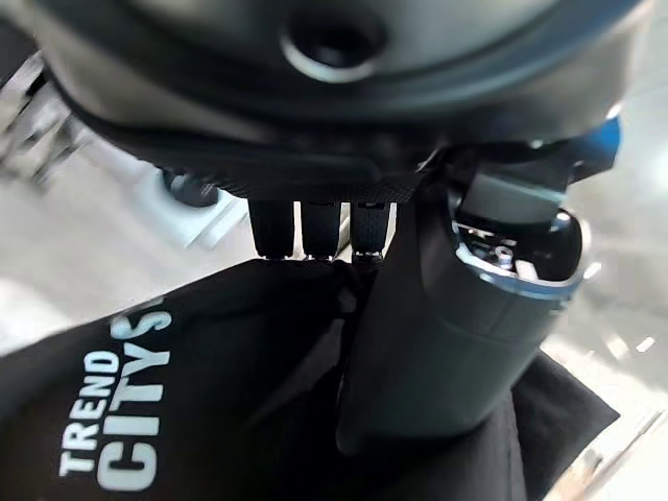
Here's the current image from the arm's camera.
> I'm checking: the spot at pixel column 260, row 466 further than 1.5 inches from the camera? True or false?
true
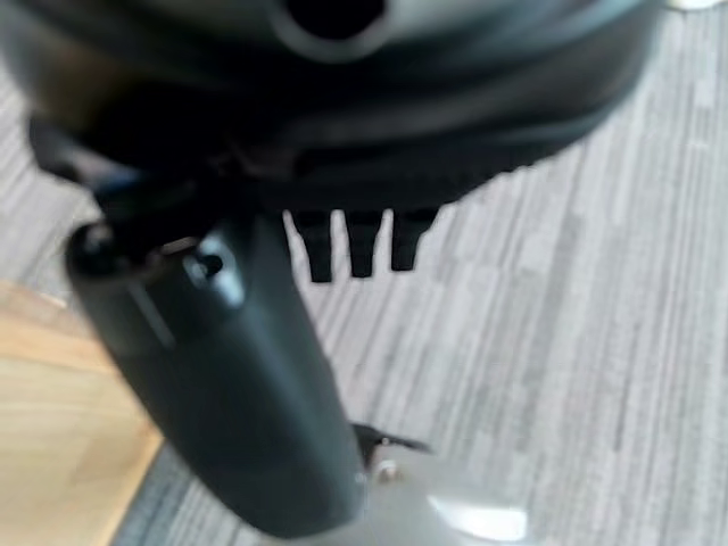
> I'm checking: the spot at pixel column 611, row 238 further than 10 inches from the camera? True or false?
true
